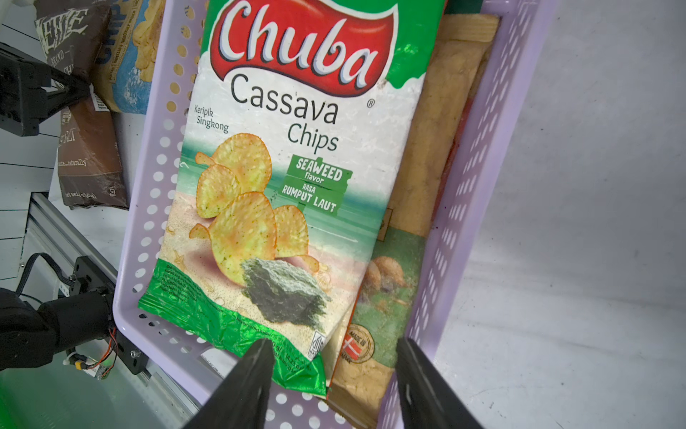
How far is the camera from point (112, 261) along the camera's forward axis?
363 mm

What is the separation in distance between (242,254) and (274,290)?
0.113 feet

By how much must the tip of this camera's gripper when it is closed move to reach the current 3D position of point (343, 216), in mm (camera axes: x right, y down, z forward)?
(5, -49, 57)

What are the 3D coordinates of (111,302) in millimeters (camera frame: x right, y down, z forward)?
(-316, 117, 340)

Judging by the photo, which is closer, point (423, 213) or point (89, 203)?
point (423, 213)

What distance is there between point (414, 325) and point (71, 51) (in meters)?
0.497

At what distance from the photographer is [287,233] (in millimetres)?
163

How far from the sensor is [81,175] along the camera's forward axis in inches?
13.25

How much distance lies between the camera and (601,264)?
0.156 metres

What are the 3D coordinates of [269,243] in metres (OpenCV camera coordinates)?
(-0.045, 0.019, 0.168)

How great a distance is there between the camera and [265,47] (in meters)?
0.162

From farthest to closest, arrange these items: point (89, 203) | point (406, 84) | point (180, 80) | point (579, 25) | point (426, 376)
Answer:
point (89, 203), point (180, 80), point (579, 25), point (406, 84), point (426, 376)

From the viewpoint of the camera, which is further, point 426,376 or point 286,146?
point 286,146

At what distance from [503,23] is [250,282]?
0.244m

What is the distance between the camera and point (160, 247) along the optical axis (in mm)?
232

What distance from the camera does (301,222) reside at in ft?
0.525

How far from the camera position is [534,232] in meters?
0.169

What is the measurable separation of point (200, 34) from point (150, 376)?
0.394 metres

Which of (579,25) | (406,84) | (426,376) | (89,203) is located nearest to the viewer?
(426,376)

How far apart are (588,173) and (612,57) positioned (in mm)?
70

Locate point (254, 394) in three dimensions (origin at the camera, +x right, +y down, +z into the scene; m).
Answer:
(-0.024, 0.051, 0.072)

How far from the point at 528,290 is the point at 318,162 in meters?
0.171

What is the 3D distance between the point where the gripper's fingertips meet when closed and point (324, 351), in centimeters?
7.7

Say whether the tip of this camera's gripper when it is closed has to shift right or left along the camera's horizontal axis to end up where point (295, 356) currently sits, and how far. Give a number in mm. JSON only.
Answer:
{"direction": "left", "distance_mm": 27}

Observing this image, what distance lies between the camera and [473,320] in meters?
0.183

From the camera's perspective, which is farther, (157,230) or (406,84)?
(157,230)

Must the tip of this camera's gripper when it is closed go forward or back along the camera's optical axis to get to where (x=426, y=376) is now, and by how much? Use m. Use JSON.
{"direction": "back", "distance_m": 0.022}
